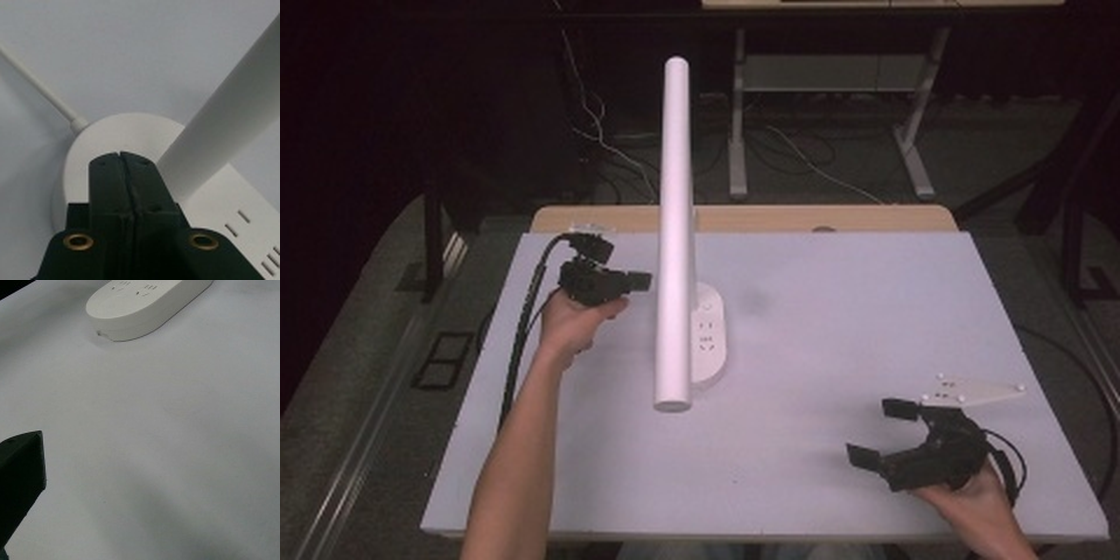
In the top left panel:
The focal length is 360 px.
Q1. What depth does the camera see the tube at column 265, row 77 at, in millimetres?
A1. That's 114 millimetres.

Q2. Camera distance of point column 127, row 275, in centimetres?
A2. It's 7.7 centimetres away.

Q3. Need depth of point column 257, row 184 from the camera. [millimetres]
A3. Depth: 254 millimetres.

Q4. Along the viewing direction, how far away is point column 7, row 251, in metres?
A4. It's about 0.165 metres away.

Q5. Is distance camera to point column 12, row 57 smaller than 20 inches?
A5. yes

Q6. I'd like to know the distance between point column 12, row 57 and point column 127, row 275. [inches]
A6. Around 7.2 inches.

